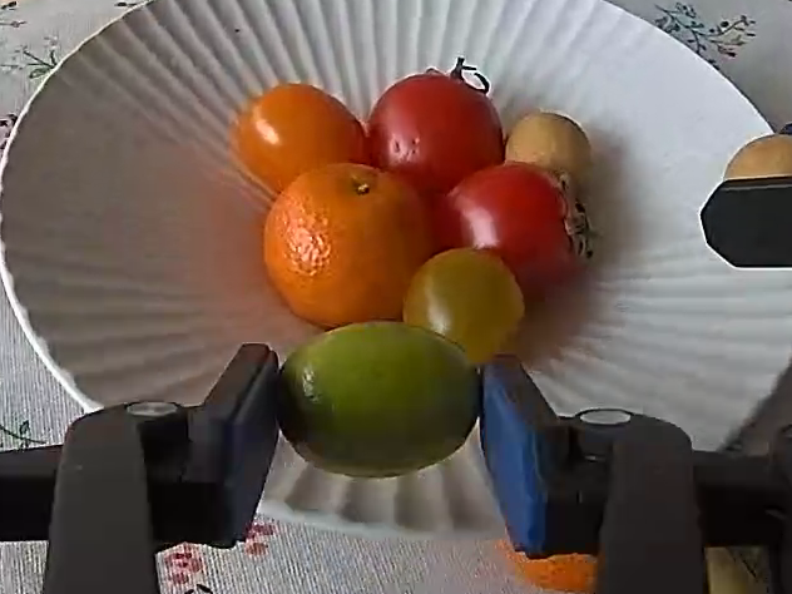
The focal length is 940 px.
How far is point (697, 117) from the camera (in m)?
0.269
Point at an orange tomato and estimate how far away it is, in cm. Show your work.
Pixel: (290, 128)
Edges: (235, 153), (351, 113)
Apparent size = √((351 − 235)² + (153 − 113)²) = 123 px
Real size ≈ 3.4 cm
Distance = focal length × real size / apparent size = 940 × 3.4 / 123 = 26.0 cm
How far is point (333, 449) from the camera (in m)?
0.141
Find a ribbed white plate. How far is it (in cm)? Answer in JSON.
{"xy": [129, 218], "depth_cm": 23.6}
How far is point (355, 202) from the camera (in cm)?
22.3
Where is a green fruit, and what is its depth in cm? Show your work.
Pixel: (374, 399)
Edges: (379, 322), (379, 475)
Apparent size = 475 − 322 = 153 px
Real size ≈ 2.4 cm
Distance = focal length × real size / apparent size = 940 × 2.4 / 153 = 14.7 cm
